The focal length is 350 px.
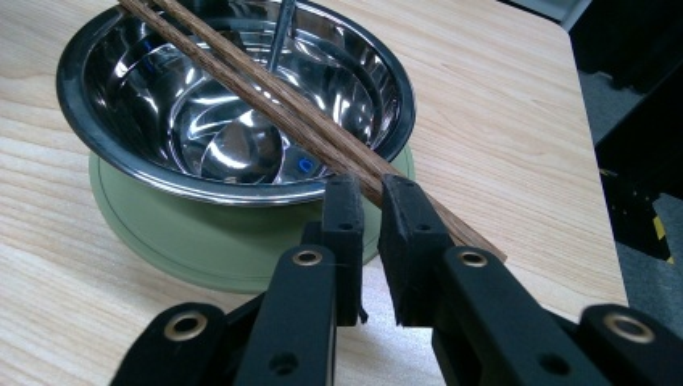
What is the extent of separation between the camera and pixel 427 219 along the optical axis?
80mm

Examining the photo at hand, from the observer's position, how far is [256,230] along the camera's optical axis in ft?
0.503

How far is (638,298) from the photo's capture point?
3.280ft

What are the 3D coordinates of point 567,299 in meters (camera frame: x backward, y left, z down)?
(-0.171, -0.112, 0.053)

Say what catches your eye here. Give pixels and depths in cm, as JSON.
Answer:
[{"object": "steel bowl", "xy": [242, 193], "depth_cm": 10.8}, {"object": "metal spoon", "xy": [277, 41], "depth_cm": 17.8}]

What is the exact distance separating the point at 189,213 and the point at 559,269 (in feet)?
0.607

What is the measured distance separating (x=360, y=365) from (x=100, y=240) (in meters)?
0.115

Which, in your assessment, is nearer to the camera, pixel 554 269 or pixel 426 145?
pixel 554 269

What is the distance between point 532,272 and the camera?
17.7cm

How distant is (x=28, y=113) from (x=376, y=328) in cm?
19.5

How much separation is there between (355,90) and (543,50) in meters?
0.259

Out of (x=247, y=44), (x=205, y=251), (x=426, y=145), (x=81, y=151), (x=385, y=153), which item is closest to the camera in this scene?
(x=385, y=153)

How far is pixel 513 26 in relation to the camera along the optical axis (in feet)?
1.156

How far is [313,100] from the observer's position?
0.628 ft

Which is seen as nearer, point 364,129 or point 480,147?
point 364,129

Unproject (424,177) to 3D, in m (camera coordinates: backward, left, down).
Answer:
(-0.201, -0.048, -0.009)

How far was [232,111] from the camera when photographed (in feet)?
0.576

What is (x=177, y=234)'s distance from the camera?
0.145 meters
